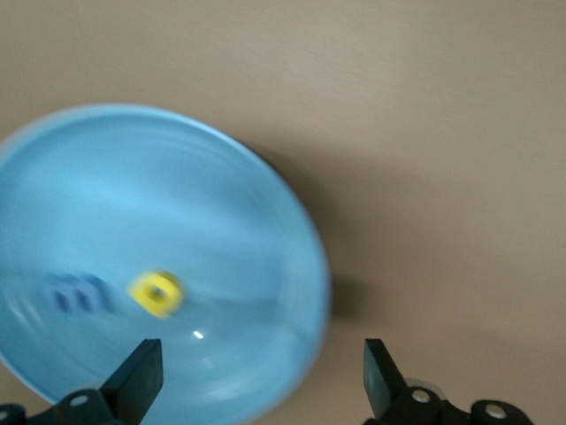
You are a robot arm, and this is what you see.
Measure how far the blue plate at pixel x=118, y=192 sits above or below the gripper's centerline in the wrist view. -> 7.3 cm up
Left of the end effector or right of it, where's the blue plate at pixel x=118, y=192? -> left
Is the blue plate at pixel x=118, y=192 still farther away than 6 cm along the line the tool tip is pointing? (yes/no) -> no
